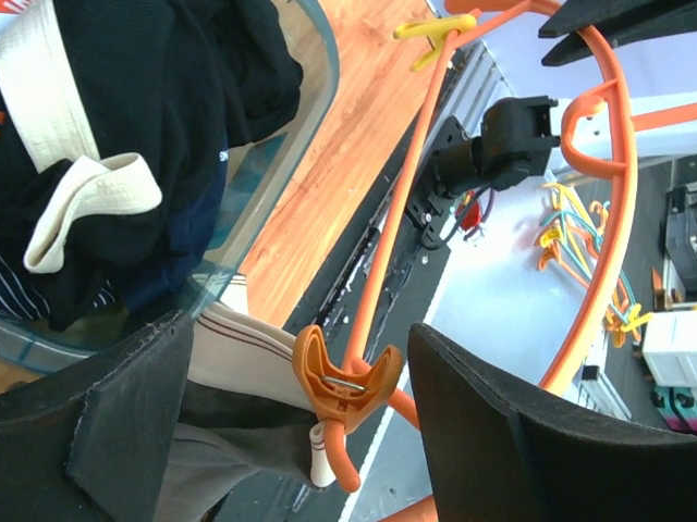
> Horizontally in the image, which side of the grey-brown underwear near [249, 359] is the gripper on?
right
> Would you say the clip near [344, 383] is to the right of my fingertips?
yes
